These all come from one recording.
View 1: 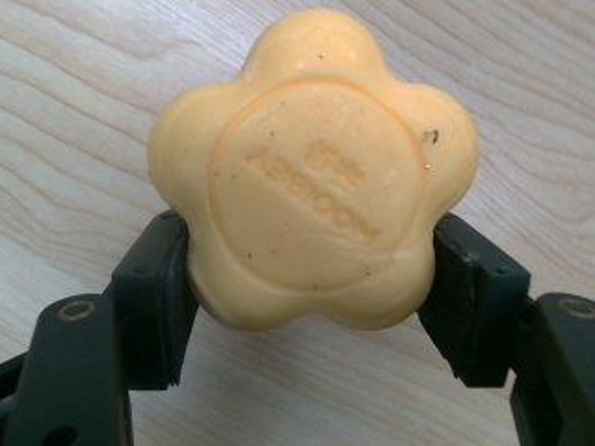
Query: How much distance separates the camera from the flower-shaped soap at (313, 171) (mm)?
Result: 69
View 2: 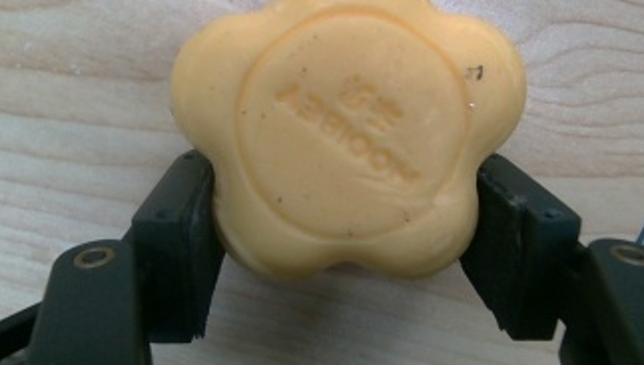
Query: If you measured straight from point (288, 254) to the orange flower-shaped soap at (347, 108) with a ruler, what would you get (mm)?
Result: 27
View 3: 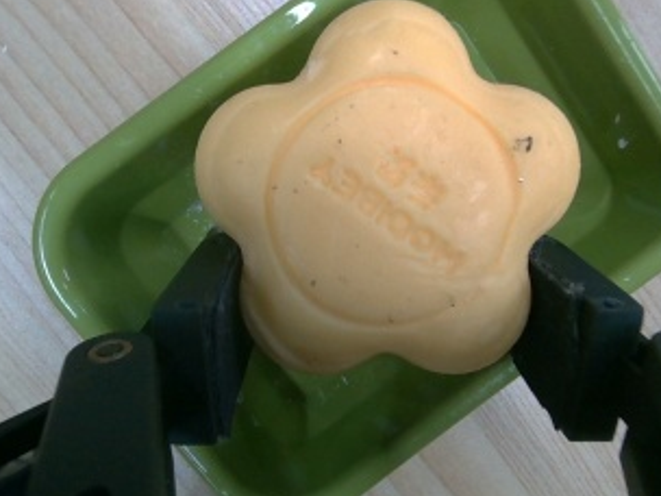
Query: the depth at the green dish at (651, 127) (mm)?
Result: 93
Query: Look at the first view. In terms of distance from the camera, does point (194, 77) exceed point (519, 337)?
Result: yep
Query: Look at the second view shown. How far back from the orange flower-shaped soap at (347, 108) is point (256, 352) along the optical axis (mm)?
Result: 53
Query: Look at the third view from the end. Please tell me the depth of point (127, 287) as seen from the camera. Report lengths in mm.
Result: 66
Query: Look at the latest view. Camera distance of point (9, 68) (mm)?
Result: 124
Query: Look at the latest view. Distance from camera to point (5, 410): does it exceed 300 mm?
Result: nope
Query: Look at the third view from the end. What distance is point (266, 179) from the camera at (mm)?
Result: 69
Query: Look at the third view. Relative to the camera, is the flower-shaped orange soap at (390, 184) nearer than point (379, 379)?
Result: yep
